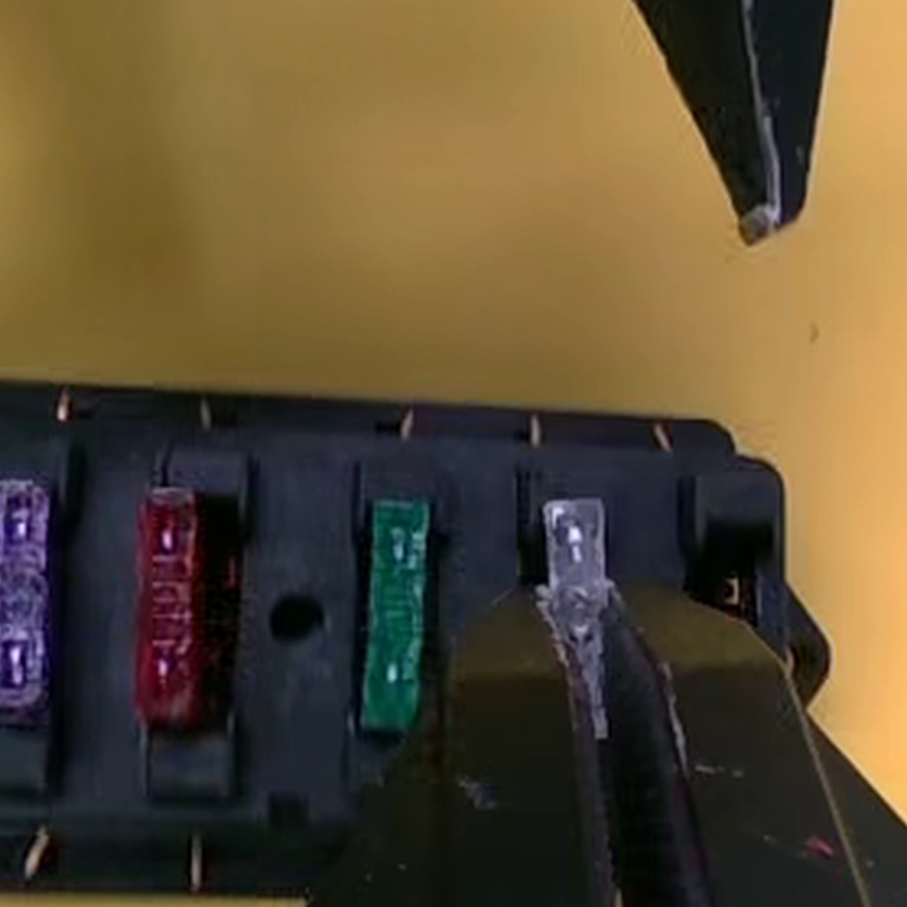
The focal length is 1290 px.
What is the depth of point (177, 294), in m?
0.143
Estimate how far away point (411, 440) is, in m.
0.123
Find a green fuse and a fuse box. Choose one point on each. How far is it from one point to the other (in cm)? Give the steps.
Green fuse: pixel (388, 619), depth ≈ 11.7 cm
Fuse box: pixel (277, 619), depth ≈ 12.0 cm
Offset across the image ≈ 1.0 cm
Depth offset = 12.0 - 11.7 = 0.3 cm
Straight-line distance = √(offset across the image² + depth offset²) = √(1.0² + 0.3²) = 1.0 cm
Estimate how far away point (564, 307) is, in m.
0.144
